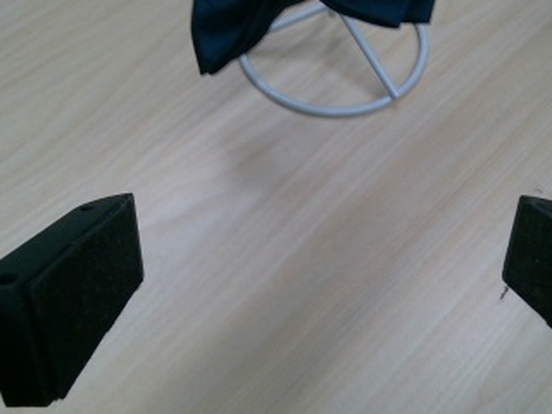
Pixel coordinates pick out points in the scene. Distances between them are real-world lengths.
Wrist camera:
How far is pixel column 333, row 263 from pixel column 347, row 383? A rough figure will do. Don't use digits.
Six centimetres
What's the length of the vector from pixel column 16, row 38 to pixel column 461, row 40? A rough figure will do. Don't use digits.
Thirty-two centimetres
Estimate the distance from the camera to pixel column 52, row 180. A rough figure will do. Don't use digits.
Twenty-three centimetres
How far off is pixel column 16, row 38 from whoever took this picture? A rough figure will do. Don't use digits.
Twenty-seven centimetres
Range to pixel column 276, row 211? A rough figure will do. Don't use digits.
Twenty-two centimetres
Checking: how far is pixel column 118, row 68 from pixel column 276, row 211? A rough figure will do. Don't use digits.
Fifteen centimetres
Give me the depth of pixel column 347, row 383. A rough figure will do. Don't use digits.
Eighteen centimetres
